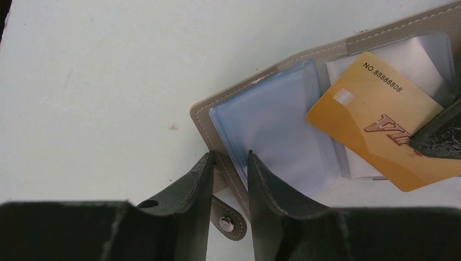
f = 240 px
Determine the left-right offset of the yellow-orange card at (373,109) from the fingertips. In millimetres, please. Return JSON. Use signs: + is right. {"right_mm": 80}
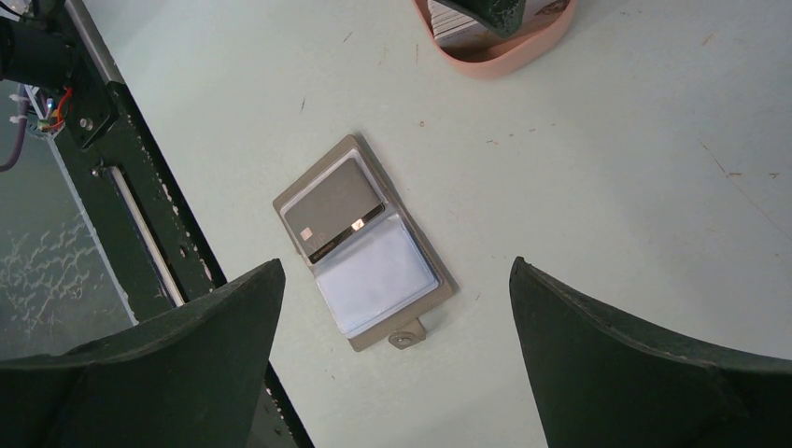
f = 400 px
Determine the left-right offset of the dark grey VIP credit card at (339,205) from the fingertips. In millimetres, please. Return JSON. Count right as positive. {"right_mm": -49}
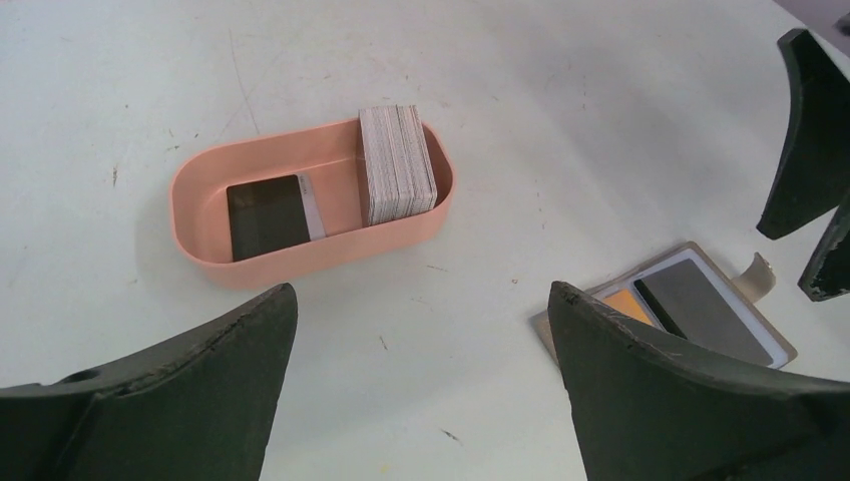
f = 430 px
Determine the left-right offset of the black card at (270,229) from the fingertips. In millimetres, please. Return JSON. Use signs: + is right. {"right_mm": -112}
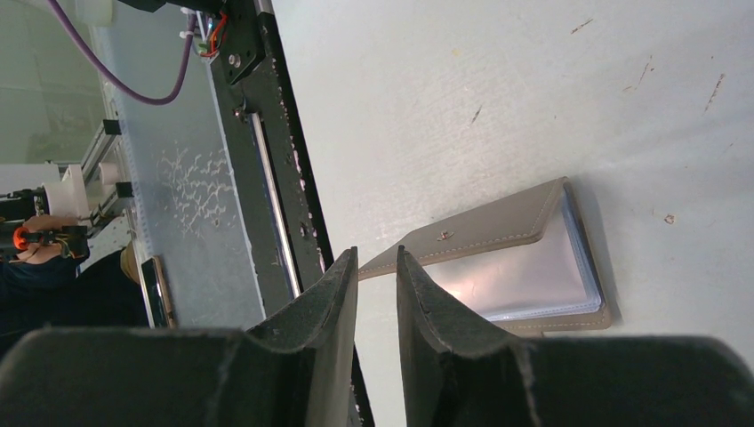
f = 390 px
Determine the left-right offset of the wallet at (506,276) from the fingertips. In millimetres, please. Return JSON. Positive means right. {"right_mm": 78}
